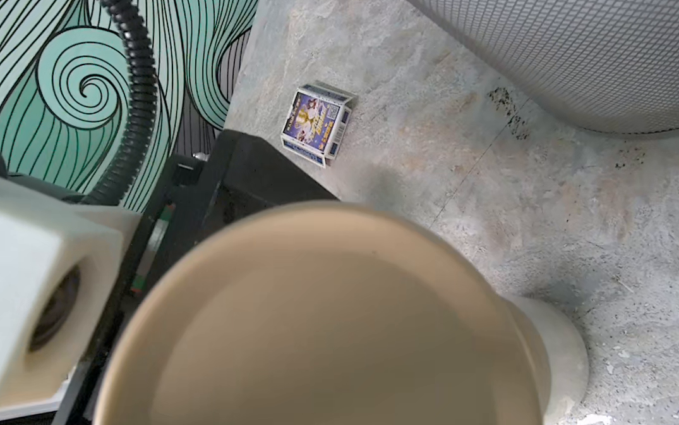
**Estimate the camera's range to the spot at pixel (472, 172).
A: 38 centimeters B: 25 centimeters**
A

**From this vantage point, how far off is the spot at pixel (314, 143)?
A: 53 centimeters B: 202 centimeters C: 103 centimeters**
A

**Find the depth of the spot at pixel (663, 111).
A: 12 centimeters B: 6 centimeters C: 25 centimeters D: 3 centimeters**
C

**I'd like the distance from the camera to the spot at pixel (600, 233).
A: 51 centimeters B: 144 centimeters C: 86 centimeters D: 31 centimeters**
D

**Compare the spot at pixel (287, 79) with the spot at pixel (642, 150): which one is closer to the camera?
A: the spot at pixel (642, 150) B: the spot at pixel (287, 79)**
A

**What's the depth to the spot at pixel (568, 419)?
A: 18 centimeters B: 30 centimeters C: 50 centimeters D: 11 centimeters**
B

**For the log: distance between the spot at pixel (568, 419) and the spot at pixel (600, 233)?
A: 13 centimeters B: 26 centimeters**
A

